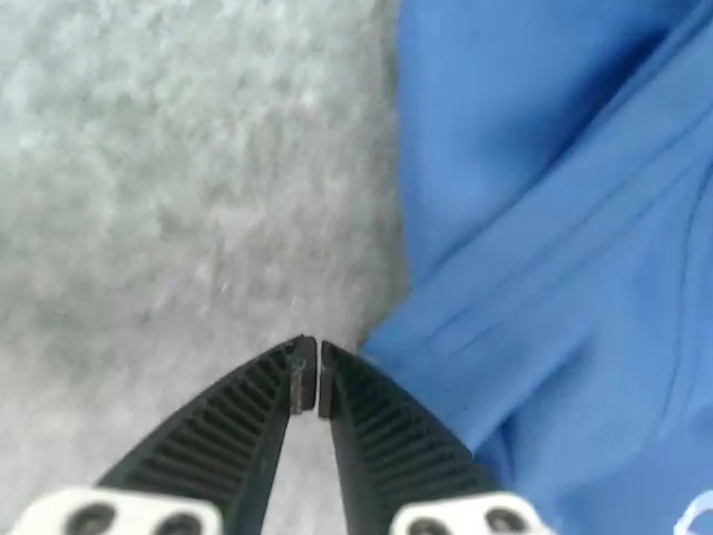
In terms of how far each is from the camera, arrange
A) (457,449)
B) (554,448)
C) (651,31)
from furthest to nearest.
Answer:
1. (554,448)
2. (651,31)
3. (457,449)

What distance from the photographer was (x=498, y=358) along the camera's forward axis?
0.406ft

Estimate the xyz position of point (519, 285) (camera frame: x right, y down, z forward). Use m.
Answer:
(0.036, 0.004, 0.120)

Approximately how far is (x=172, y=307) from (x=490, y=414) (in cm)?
8.6

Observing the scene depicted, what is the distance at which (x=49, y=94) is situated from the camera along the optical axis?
0.108m

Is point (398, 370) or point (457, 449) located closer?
point (457, 449)

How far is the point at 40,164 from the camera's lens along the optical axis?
4.53 inches

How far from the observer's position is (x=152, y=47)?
10.3cm

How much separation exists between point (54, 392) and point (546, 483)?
0.143 metres

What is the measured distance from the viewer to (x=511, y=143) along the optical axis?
0.376 feet

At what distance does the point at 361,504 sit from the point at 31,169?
0.103 meters

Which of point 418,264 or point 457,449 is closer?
point 457,449

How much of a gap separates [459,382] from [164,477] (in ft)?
0.233

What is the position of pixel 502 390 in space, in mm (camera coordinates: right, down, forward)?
(33, 30, 124)

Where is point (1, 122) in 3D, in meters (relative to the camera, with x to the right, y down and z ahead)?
(-0.081, -0.032, 0.110)

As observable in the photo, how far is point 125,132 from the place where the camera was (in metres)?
0.111

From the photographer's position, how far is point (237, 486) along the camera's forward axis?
0.080 metres

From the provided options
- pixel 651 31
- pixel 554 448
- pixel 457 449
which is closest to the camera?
pixel 457 449

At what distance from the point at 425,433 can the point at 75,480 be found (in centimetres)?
13.5

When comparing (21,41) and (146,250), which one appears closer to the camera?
(21,41)

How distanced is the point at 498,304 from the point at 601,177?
38mm

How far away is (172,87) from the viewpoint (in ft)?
0.350

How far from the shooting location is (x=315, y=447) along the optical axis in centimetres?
15.3
